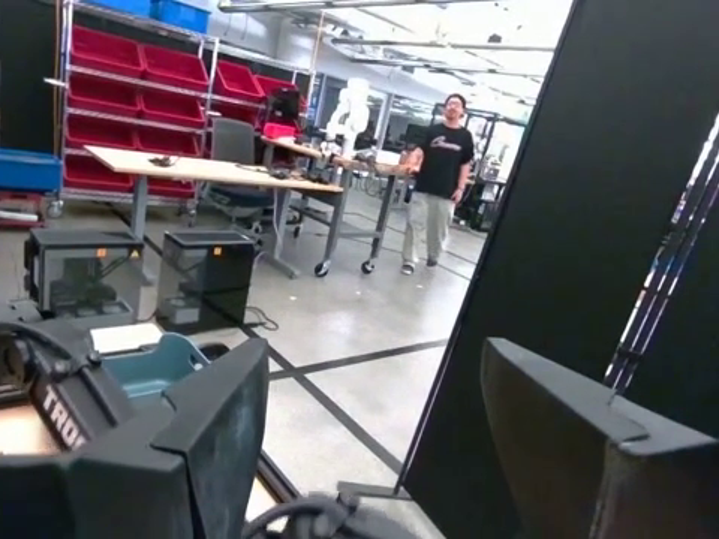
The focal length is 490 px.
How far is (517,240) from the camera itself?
1476 mm

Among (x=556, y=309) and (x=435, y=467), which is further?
(x=435, y=467)

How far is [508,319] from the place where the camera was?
1.490 meters

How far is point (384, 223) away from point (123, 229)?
7.623 feet

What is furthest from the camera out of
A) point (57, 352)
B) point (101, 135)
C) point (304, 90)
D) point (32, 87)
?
point (304, 90)

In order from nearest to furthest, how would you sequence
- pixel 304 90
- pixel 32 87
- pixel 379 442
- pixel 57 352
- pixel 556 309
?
pixel 57 352, pixel 556 309, pixel 379 442, pixel 32 87, pixel 304 90

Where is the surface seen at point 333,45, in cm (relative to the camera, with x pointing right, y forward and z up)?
(-30.3, 538.7, 249.8)

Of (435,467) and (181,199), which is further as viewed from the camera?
(181,199)

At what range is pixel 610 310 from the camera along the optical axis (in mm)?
1247

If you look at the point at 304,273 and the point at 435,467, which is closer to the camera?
the point at 435,467

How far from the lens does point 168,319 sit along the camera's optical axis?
2617 millimetres

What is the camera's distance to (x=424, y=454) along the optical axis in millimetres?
1752

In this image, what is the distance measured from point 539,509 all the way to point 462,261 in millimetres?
5100

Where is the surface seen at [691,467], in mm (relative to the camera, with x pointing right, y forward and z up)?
(33, 51, -20)

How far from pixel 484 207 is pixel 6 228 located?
4.458 meters

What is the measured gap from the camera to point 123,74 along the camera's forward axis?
12.842 ft

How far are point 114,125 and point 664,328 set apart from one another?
4.187 m

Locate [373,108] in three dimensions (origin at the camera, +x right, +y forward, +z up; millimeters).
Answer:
(145, 5411, 1787)

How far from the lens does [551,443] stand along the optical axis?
0.076 meters

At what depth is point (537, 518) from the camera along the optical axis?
0.269 feet

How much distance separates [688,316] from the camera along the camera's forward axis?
1120 mm

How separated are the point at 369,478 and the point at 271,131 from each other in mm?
3290

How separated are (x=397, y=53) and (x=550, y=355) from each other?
15.746 ft
